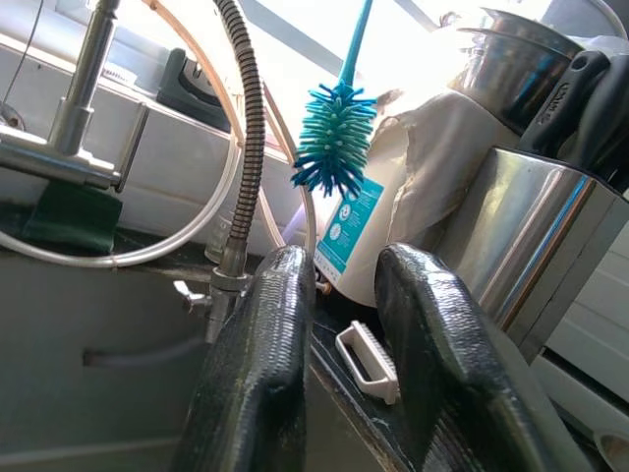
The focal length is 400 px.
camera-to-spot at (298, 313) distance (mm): 70
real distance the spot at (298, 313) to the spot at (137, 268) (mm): 324
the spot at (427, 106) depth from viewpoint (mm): 361
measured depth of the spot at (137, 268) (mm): 354
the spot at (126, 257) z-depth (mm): 338
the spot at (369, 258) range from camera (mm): 391
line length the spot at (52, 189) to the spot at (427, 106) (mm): 338
